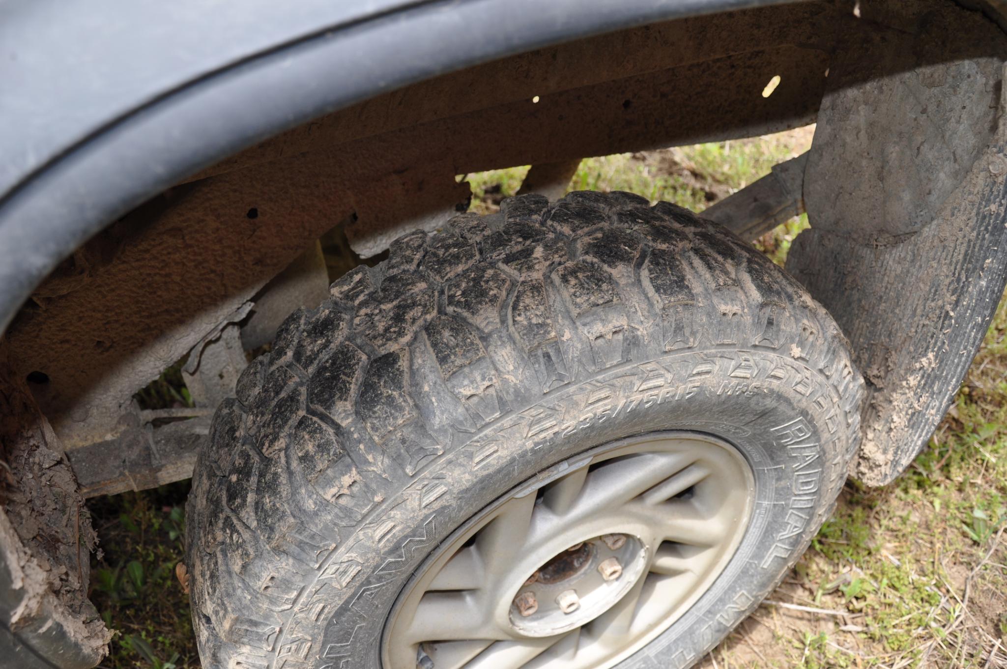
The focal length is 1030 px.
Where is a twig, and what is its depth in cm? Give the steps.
Location: (806, 609)
Edge pixels: (762, 601), (853, 614)
Size in the image = sqrt((853 - 762)**2 + (614 - 601)**2) = 92 px
Real size ~ 11.5 cm
Distance from the camera = focal length * real size / size in the image = 1030 * 11.5 / 92 = 128.8 cm
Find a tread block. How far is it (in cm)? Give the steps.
Location: (465, 367)
Edge pixels: (438, 316), (492, 418)
Size in the image = sqrt((492 - 438)**2 + (418 - 316)**2) = 115 px
Real size ~ 9.2 cm
Distance from the camera = focal length * real size / size in the image = 1030 * 9.2 / 115 = 82.4 cm
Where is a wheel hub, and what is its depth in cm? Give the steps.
Location: (577, 585)
Edge pixels: (512, 625), (643, 544)
Size in the image = sqrt((643 - 512)**2 + (625 - 544)**2) = 154 px
Real size ~ 15.7 cm
Distance from the camera = focal length * real size / size in the image = 1030 * 15.7 / 154 = 105.0 cm
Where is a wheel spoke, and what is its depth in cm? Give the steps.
Location: (628, 479)
Edge pixels: (576, 505), (694, 453)
Size in the image = sqrt((694 - 576)**2 + (505 - 453)**2) = 129 px
Real size ~ 12.1 cm
Distance from the camera = focal length * real size / size in the image = 1030 * 12.1 / 129 = 96.6 cm
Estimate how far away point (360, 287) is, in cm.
92.4
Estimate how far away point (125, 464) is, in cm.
103.2
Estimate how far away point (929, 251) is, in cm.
99.6
